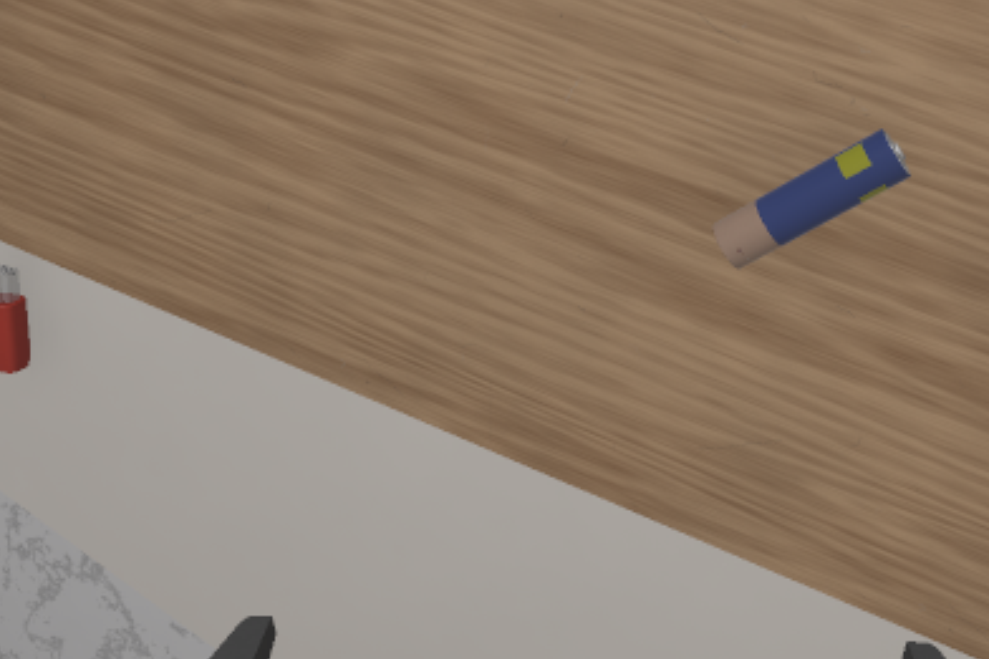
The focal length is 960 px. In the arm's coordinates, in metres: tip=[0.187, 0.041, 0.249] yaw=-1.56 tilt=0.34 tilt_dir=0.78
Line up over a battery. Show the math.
Battery: at (811, 198)
Where the gripper would land: (754, 208)
Offset right in the image ≈ 0.018 m
Offset up in the image ≈ 0.007 m
Image right, in the arm's axes = (cos(yaw), sin(yaw)) = (cos(-1.56), sin(-1.56)) = (0.011, -1.000)
Image up, in the arm's axes = (-sin(yaw), cos(yaw)) = (1.000, 0.011)
Move = offset right * image right + offset up * image up = 0.018 * (0.011, -1.000) + 0.007 * (1.000, 0.011) = (0.007, -0.018) m
Goal = tip + move = (0.187, 0.041) + (0.007, -0.018) = (0.194, 0.023) m
Length of the move = sqrt(0.007^2 + (-0.018)^2) = 0.019 m
Lined up already (within 0.02 m)? 0.019 < 0.02, so yes
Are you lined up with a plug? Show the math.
Plug: at (6, 321)
Where the gripper would land: (754, 208)
Offset right in the image ≈ -0.330 m
Offset up in the image ≈ -0.085 m
Image right, in the arm's axes = (cos(yaw), sin(yaw)) = (cos(-1.56), sin(-1.56)) = (0.011, -1.000)
Image up, in the arm's axes = (-sin(yaw), cos(yaw)) = (1.000, 0.011)
Move = offset right * image right + offset up * image up = -0.330 * (0.011, -1.000) + (-0.085) * (1.000, 0.011) = (-0.089, 0.329) m
Goal = tip + move = (0.187, 0.041) + (-0.089, 0.329) = (0.098, 0.370) m
Length of the move = sqrt((-0.089)^2 + 0.329^2) = 0.341 m
Lined up (within 0.02 m)? 0.341 >= 0.02, so no
